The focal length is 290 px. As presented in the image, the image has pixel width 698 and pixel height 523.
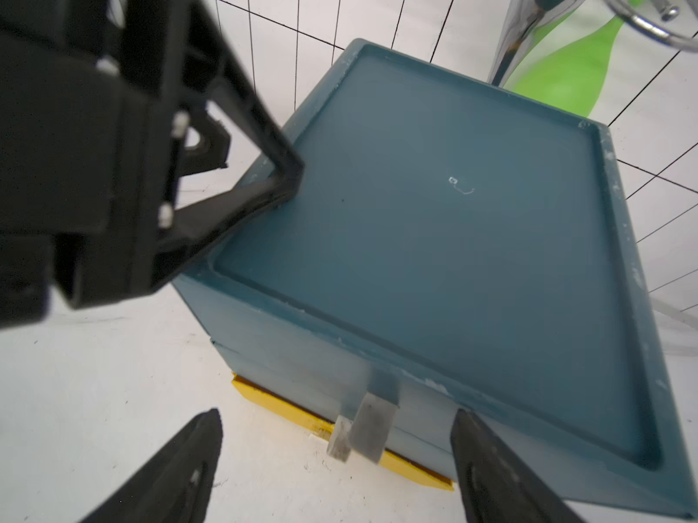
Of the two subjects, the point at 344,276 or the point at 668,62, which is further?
the point at 668,62

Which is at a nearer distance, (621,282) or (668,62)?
(621,282)

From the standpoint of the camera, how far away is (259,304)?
0.10m

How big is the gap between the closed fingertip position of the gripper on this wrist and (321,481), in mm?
214

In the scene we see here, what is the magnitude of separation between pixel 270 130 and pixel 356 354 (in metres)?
0.07

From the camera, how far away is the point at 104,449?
0.24 meters

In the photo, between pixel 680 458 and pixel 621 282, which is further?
pixel 621 282

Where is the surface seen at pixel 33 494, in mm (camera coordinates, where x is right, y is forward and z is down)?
(-251, 222, 173)

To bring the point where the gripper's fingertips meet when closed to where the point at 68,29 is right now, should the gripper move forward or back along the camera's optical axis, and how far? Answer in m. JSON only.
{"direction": "back", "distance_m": 0.052}

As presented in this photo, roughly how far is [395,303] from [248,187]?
7.0cm

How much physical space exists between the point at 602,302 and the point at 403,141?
0.12m

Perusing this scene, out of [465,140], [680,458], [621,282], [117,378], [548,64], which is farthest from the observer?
[548,64]

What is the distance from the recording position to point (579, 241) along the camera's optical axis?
14.6cm

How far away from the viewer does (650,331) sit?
0.12 m

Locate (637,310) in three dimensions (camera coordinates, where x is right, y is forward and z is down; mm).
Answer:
(118, 125, 19)

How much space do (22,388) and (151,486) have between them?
0.33 m

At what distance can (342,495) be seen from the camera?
25.9cm

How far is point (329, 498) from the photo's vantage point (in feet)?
0.84

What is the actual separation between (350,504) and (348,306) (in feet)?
0.77

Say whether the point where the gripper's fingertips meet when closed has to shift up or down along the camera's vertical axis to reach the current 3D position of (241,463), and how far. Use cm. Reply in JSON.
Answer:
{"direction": "down", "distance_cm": 11.8}

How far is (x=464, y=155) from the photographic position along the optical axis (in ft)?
0.55

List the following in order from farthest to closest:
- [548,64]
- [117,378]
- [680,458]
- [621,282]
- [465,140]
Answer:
[548,64], [117,378], [465,140], [621,282], [680,458]

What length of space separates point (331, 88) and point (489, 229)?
0.12 meters

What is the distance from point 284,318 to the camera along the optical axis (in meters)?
0.10

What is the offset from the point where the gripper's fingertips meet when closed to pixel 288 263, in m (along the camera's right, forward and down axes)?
(-0.020, 0.018, -0.050)

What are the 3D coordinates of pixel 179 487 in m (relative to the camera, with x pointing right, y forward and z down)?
(-0.042, 0.070, 0.052)

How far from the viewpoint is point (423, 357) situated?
10.5 centimetres
